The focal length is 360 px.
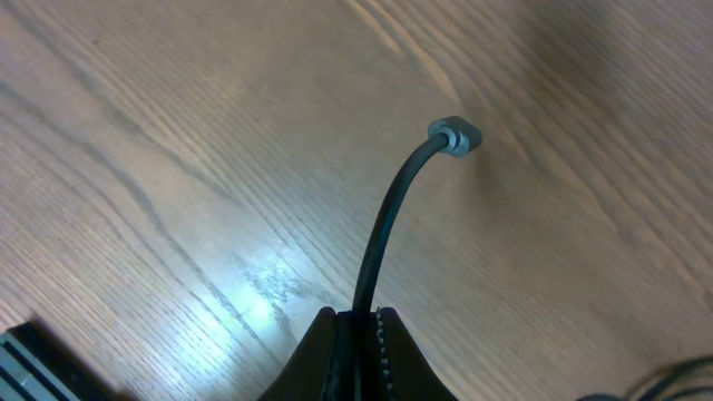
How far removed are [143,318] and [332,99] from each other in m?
0.250

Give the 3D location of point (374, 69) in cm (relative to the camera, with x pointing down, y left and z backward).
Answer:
(-10.9, -1.3, -29.9)

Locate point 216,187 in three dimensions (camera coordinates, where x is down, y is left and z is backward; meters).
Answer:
(-0.011, 0.122, -0.309)

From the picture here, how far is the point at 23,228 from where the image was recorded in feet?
1.058

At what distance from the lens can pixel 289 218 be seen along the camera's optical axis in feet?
0.996

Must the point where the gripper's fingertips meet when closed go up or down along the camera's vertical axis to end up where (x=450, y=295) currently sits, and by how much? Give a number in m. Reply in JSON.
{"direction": "down", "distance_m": 0.043}

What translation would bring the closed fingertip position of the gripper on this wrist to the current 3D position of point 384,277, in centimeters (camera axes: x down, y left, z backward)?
(2.9, -2.2, -20.1)

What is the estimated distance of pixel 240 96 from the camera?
12.13 inches

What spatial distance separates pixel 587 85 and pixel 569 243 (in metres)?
0.127

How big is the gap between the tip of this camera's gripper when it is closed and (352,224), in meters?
0.205

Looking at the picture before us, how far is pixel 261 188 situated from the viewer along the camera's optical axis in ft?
1.003

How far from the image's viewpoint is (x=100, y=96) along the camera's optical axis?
31.8 centimetres

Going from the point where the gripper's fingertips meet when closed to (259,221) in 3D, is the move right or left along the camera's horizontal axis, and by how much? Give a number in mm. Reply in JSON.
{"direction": "left", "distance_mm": 83}

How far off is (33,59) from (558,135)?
46.0 centimetres

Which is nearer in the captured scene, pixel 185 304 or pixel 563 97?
pixel 563 97

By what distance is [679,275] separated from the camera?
280 mm

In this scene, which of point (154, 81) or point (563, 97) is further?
point (154, 81)

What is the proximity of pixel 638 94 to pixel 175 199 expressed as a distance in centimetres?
39.0

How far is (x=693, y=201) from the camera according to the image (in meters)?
0.279

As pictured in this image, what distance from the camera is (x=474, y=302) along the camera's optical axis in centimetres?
29.2

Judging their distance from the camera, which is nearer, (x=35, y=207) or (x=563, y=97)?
(x=563, y=97)

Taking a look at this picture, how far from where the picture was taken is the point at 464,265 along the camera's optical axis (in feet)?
0.959

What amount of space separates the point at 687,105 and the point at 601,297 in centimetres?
16.6

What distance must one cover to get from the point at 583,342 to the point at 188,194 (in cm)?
34.6

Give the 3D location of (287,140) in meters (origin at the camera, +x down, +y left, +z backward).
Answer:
(-0.050, 0.060, -0.304)
